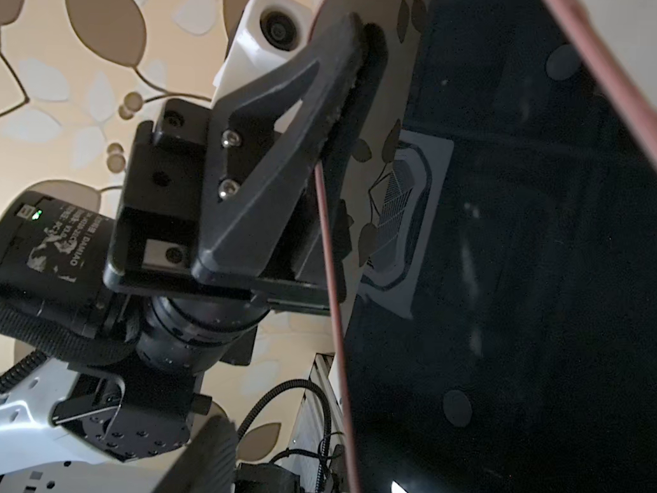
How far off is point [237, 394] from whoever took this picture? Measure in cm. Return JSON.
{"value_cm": 78.1}
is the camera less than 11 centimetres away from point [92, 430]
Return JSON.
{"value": false}
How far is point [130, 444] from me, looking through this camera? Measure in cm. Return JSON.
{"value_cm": 25.1}
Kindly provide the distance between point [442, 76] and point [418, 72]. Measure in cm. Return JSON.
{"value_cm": 1.0}
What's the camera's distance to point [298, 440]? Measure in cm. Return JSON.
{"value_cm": 75.3}
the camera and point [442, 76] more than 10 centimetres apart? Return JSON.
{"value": false}
